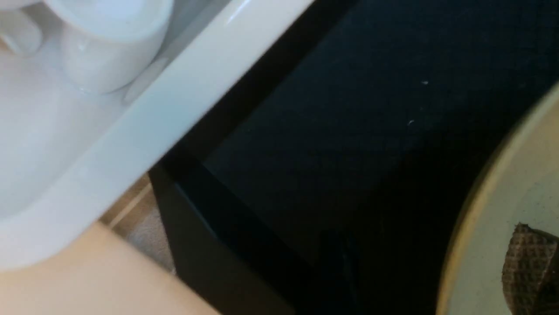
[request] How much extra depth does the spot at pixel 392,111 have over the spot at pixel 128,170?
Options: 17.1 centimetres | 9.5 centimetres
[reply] 9.5 centimetres
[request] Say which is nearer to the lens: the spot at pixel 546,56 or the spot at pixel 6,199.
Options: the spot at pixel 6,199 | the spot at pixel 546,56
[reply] the spot at pixel 6,199
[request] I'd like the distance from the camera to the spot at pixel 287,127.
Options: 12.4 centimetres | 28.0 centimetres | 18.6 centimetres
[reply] 18.6 centimetres
